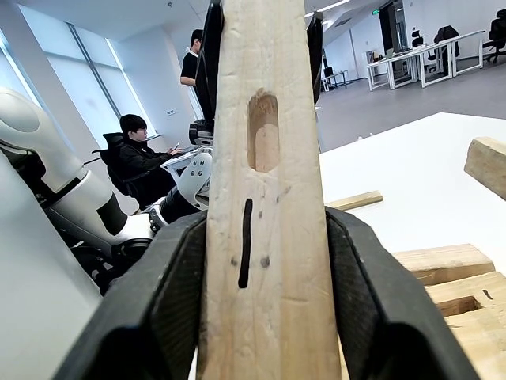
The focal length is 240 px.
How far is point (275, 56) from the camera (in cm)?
10.0
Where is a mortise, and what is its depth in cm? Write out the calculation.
Location: (262, 110)
Edge pixels: (248, 130), (278, 130)
Size in pixels = 278 - 248 = 30 px
Actual size ~ 1.2 cm
Depth = focal length * actual size / size in pixels = 240 * 1.2 / 30 = 9.6 cm
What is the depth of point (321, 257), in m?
0.073
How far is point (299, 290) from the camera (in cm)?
7.1
